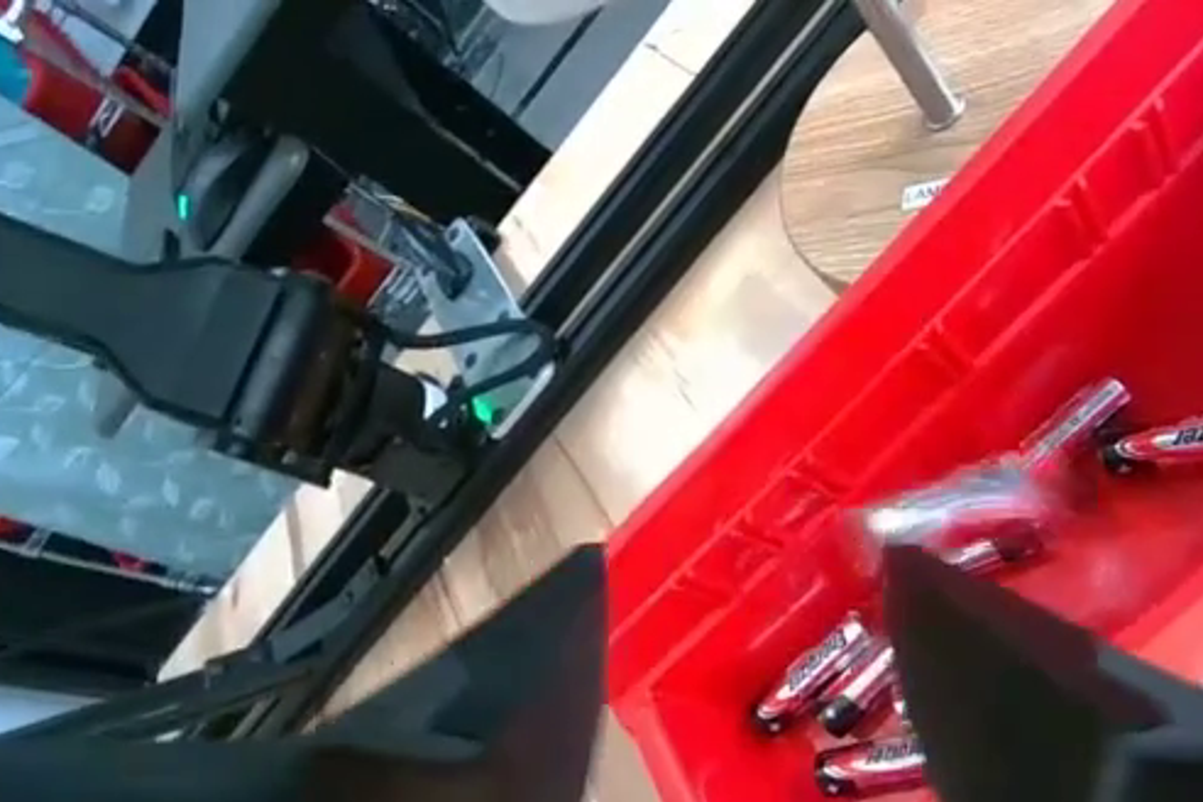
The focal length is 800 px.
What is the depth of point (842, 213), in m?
0.288
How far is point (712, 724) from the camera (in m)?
0.242
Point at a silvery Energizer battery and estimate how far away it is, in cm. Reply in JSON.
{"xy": [822, 661], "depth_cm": 24.5}
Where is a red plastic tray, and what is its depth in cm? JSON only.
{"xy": [1182, 240], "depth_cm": 21.5}
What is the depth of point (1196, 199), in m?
0.208
